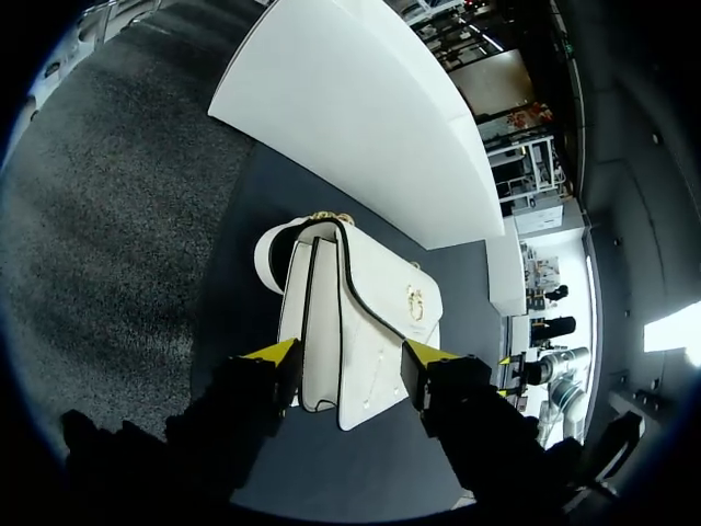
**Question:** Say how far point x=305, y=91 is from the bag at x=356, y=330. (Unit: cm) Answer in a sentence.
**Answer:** distance from point x=305, y=91 to the bag at x=356, y=330 is roughly 17.1 cm

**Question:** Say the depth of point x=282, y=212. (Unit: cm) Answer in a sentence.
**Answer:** From where the picture was taken, point x=282, y=212 is about 20.3 cm away.

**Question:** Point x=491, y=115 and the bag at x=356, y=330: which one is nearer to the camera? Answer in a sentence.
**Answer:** Comparing point x=491, y=115 and the bag at x=356, y=330, the smaller distance from the camera belongs to the bag at x=356, y=330.

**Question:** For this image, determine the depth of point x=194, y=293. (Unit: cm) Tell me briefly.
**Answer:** Point x=194, y=293 sits 13.8 cm from the camera.

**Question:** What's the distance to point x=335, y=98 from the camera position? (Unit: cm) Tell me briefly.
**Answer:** From the lens, point x=335, y=98 is about 14.1 cm away.

